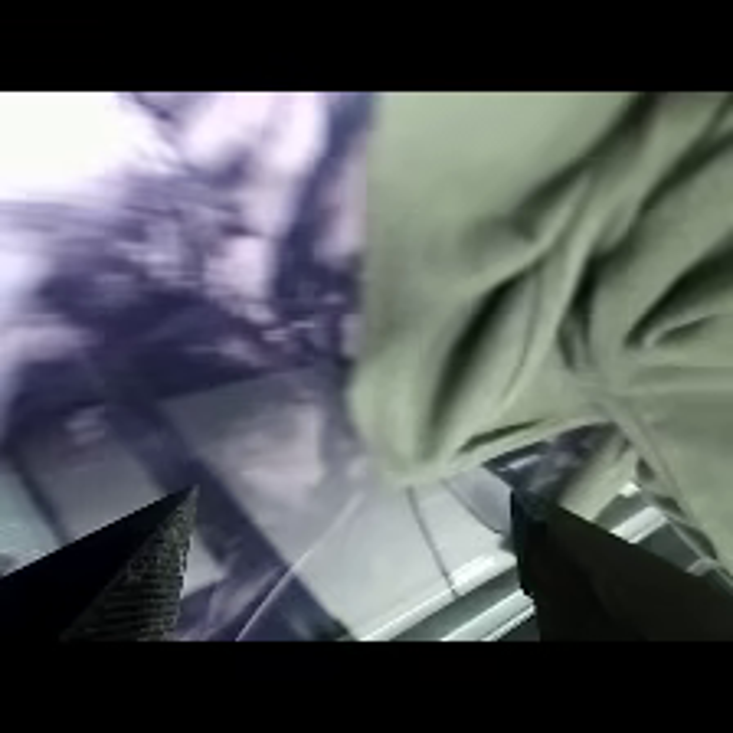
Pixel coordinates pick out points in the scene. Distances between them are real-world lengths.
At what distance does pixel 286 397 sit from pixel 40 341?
73 millimetres

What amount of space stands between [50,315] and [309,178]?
6.1cm

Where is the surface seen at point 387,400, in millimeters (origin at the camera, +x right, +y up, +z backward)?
(14, -7, -242)

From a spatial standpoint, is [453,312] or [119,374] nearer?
[119,374]

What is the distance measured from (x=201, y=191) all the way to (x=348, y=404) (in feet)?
0.30

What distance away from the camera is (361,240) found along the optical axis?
0.19 metres

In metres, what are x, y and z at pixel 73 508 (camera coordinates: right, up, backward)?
(-0.061, -0.030, -0.179)

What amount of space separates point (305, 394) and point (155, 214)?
77mm

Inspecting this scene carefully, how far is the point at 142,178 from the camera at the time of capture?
144 millimetres

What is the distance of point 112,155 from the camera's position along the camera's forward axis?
0.452ft

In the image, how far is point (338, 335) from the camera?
0.682 ft

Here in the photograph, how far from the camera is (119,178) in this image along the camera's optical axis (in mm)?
141

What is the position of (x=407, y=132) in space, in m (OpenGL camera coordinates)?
(0.015, 0.057, -0.181)

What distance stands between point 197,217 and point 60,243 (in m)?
0.03

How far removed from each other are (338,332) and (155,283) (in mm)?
61

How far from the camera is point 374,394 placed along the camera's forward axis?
0.773 ft

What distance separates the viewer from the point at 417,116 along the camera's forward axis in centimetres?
18.0

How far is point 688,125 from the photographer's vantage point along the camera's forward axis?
0.861ft

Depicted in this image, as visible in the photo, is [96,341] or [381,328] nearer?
[96,341]

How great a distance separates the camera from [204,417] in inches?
7.54

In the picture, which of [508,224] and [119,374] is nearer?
[119,374]
